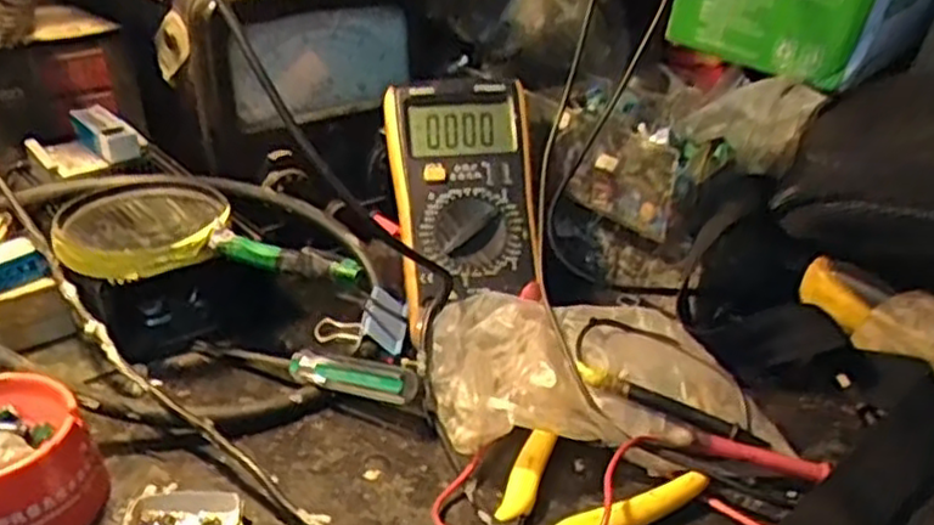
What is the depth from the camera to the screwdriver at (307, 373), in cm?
44.6
